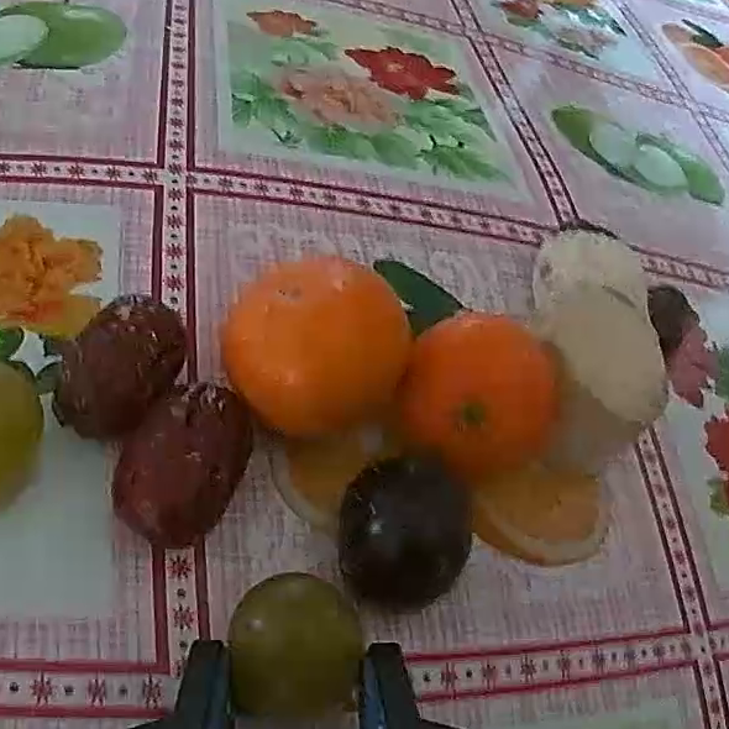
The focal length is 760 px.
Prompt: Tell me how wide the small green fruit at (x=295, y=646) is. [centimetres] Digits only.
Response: 2.1

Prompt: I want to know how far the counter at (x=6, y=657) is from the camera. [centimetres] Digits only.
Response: 11.9

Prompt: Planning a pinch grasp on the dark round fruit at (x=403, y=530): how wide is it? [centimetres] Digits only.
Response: 2.5

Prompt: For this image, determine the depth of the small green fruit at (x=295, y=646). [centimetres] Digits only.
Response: 11.2

